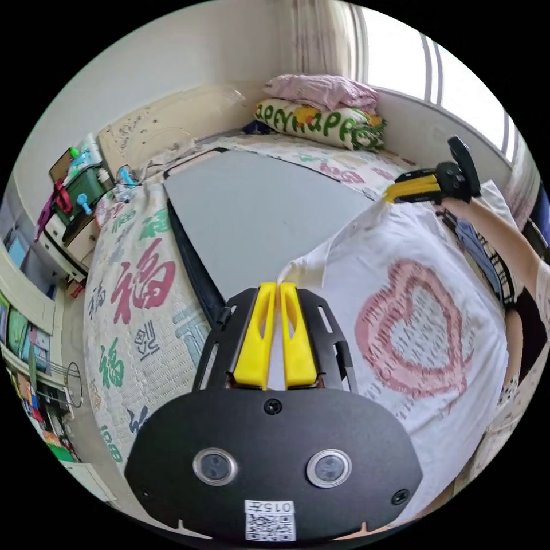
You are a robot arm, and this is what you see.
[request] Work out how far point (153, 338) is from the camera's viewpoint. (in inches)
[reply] approx. 11.6 in
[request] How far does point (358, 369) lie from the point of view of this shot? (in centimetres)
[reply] approx. 23.1 cm
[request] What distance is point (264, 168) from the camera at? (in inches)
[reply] approx. 25.9 in
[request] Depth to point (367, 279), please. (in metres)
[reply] approx. 0.320 m
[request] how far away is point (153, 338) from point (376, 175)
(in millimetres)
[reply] approx. 1176 mm
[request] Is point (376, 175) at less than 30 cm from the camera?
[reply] no
